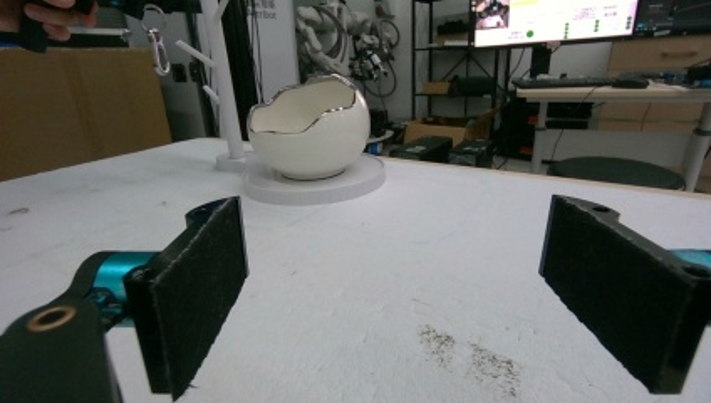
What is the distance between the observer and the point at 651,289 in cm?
6.4

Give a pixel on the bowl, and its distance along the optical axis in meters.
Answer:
(309, 130), 0.346 meters

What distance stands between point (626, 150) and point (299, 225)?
1.747 metres

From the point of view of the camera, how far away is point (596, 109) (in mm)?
1951

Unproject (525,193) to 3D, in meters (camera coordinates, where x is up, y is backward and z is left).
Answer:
(0.007, -0.359, -0.169)

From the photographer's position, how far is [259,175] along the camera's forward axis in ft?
1.380

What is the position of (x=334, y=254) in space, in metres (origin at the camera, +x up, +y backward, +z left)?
(-0.040, -0.270, 0.015)

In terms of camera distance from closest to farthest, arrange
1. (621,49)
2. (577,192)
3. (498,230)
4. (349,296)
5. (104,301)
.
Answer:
(104,301)
(349,296)
(498,230)
(577,192)
(621,49)

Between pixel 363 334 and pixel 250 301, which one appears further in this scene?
pixel 250 301

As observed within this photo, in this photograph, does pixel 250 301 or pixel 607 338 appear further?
pixel 250 301

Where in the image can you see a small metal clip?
[156, 42]

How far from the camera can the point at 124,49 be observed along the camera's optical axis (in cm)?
180.2

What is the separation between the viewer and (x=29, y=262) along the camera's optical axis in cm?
28.3

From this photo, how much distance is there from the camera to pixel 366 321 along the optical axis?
19.9 cm

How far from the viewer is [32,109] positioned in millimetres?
1564

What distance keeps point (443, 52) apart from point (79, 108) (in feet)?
8.716

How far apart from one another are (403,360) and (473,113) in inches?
122.61

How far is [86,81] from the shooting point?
1.691 m

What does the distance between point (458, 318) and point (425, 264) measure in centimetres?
5.7
